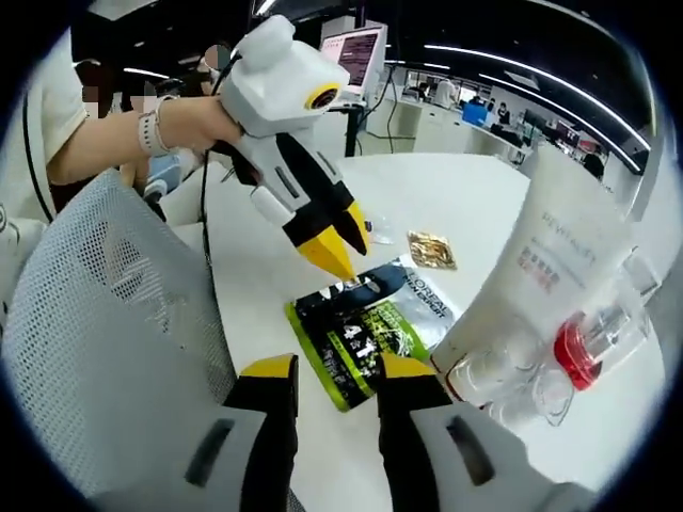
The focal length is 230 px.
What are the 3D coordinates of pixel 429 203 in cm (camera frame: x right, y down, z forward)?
(16.7, -9.8, 38.3)

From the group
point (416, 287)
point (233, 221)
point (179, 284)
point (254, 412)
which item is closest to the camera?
point (254, 412)

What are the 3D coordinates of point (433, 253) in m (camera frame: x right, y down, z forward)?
(0.128, -0.004, 0.283)

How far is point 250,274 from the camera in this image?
24.0 cm

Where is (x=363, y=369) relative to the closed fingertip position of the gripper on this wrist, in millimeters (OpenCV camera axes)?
(10, 39, 44)

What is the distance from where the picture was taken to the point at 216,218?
0.31 m

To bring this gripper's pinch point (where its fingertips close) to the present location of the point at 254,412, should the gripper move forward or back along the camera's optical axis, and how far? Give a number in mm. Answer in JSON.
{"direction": "back", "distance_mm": 68}

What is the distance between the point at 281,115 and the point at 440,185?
43.2 centimetres

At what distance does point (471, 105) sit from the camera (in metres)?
1.87

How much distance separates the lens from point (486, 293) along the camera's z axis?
9.7 centimetres

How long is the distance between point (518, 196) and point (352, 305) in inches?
24.84

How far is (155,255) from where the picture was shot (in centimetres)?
16.7

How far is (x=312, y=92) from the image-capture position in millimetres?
114

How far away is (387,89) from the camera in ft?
8.95

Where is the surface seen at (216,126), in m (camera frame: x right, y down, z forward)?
(-0.092, -0.098, 0.131)

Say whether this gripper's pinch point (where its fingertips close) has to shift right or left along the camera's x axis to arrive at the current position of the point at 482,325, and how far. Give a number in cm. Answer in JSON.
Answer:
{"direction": "right", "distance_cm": 6.5}

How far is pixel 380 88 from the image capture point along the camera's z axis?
2804 mm

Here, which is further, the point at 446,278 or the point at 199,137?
the point at 446,278

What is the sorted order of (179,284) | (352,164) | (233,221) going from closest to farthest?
(179,284) < (233,221) < (352,164)

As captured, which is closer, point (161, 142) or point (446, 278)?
point (161, 142)

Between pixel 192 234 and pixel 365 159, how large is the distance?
520mm

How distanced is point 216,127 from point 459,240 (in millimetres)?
337

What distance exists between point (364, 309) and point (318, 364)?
69 millimetres

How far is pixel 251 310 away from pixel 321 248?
4.22 inches

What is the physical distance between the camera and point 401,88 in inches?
105.91

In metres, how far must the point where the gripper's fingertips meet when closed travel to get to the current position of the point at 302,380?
0.07

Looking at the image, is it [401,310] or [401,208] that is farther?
[401,208]
